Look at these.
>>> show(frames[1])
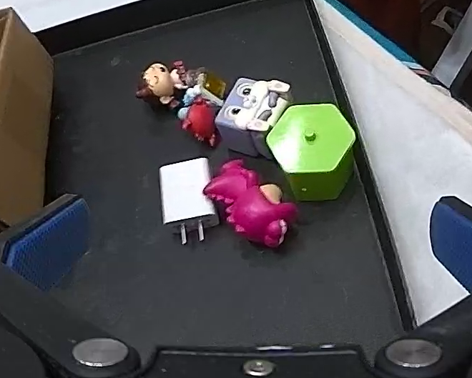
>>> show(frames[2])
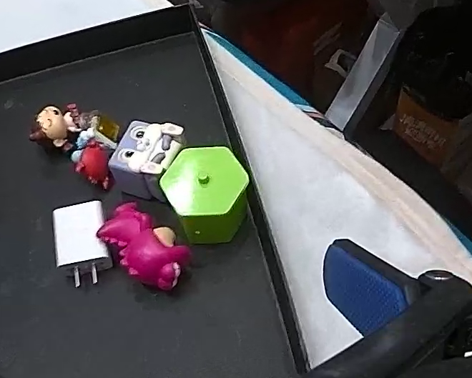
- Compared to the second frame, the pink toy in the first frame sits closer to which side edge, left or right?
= right
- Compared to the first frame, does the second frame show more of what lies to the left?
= no
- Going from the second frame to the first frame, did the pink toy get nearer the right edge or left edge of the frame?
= right edge
